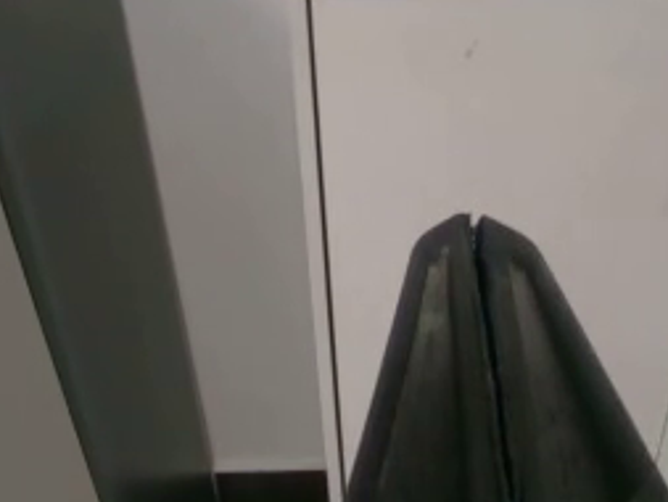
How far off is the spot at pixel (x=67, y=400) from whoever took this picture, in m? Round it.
That's 0.62 m.
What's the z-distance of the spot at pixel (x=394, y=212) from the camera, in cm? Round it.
Maybe 52 cm.
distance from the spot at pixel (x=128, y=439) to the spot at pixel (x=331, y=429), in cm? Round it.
Looks like 19 cm.
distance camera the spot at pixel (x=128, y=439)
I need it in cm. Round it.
The camera is 73 cm from the spot at pixel (x=128, y=439).
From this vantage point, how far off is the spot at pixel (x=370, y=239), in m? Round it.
Roughly 0.53 m from the viewpoint.
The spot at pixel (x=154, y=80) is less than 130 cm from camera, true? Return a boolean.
True
